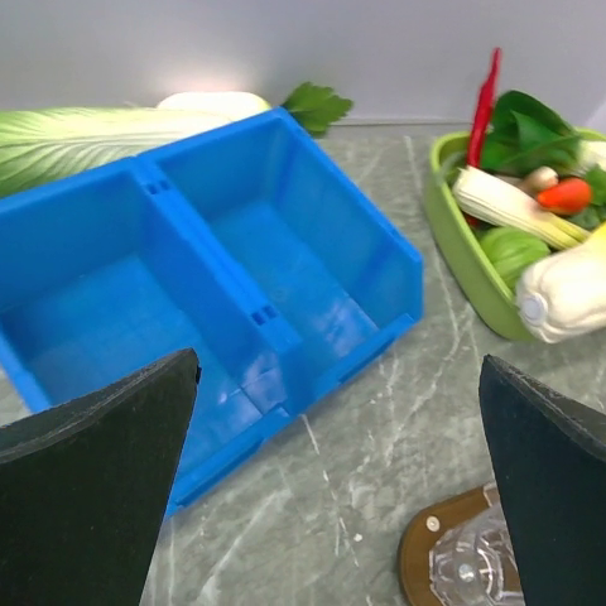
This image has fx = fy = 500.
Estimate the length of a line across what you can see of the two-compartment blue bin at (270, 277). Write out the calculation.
Real size: about 30.5 cm
Edges: (23, 397), (329, 159)
Apparent size = sqrt((329 - 23)^2 + (397 - 159)^2) = 388 px
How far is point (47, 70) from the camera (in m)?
0.473
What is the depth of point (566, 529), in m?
0.088
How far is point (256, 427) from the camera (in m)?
0.374
